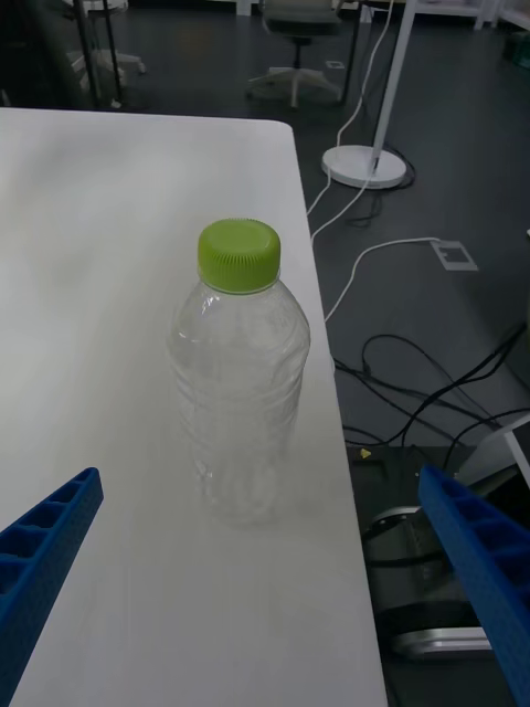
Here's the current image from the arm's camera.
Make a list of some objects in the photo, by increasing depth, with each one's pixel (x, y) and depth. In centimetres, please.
1. clear plastic bottle: [239, 344], 17.3 cm
2. black cable: [416, 560], 60.1 cm
3. black cable: [411, 392], 132.1 cm
4. black cable: [431, 359], 141.9 cm
5. black cable: [375, 208], 208.3 cm
6. white round stand base: [349, 165], 228.2 cm
7. black cable: [412, 172], 236.3 cm
8. office chair: [300, 22], 266.4 cm

